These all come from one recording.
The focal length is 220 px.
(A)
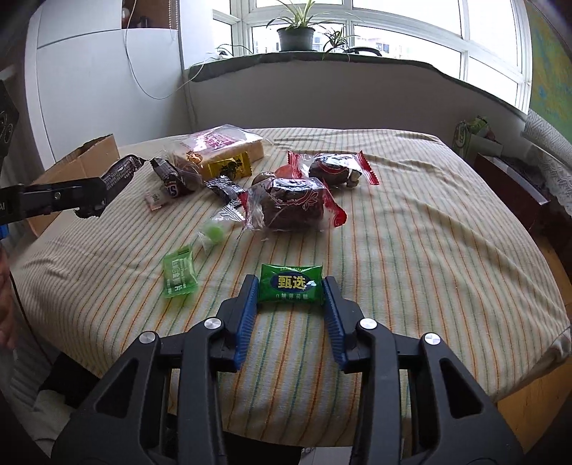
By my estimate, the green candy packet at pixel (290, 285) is 0.118 m from the camera.
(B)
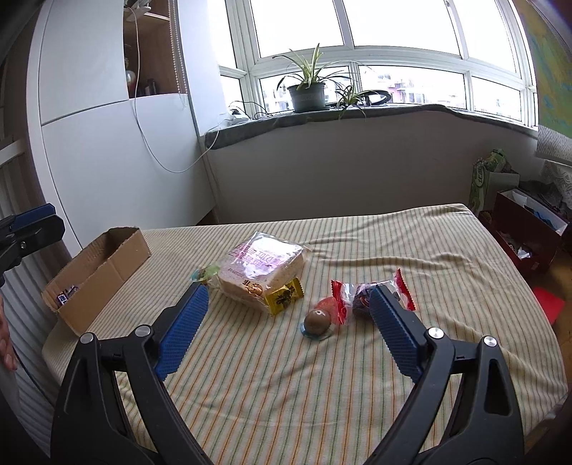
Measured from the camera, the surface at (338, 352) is 0.180 m away.
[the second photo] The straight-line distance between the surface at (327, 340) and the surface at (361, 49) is 1.593 m.
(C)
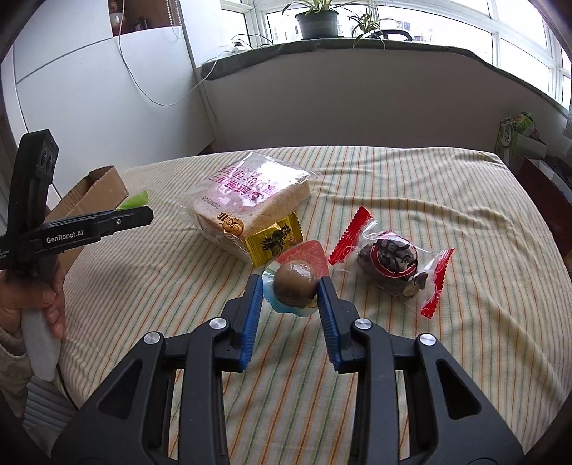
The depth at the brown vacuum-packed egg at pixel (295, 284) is 0.111 m.
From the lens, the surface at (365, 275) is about 0.150 m away.
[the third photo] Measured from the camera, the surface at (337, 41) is 0.457 m away.
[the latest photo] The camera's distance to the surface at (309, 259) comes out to 0.130 m.
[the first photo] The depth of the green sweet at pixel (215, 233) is 0.150 m.
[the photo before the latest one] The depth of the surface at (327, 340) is 0.194 m.
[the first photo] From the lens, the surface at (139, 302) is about 0.114 m away.
